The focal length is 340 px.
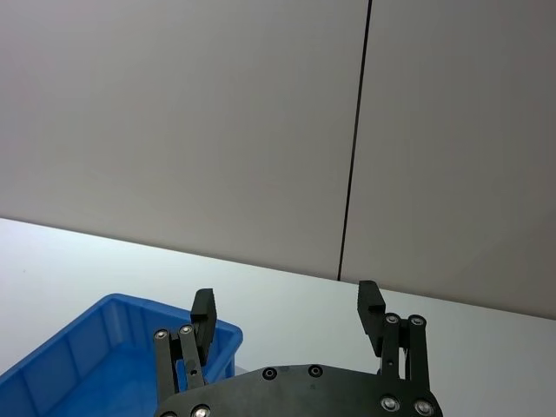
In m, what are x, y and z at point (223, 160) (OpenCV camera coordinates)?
(-0.085, -0.079, 0.553)

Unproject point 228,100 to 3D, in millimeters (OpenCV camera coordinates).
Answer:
(-73, -164, 513)

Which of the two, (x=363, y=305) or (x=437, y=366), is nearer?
(x=363, y=305)

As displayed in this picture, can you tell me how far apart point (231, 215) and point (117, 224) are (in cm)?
25.3

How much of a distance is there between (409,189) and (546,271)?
0.698ft

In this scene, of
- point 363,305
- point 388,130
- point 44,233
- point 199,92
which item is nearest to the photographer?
point 363,305

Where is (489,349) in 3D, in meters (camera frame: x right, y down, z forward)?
(0.267, 0.176, 0.425)

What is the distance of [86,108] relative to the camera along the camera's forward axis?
0.591 m

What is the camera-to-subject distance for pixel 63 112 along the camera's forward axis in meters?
0.609

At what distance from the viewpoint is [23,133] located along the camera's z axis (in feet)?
2.151

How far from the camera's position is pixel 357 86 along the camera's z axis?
0.453 meters

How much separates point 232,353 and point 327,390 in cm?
24.7

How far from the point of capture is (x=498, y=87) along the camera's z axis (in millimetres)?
406

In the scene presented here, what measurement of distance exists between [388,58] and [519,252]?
317 millimetres

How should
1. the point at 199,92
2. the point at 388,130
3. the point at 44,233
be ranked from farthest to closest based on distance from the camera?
the point at 44,233 → the point at 199,92 → the point at 388,130

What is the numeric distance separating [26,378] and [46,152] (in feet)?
1.596

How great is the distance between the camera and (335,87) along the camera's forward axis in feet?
1.517

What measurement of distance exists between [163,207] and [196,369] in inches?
20.66

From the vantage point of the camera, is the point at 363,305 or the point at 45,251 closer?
the point at 363,305

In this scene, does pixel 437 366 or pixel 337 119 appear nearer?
pixel 437 366

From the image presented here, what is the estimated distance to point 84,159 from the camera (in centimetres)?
63.6

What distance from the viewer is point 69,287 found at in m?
0.533

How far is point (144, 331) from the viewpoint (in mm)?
401
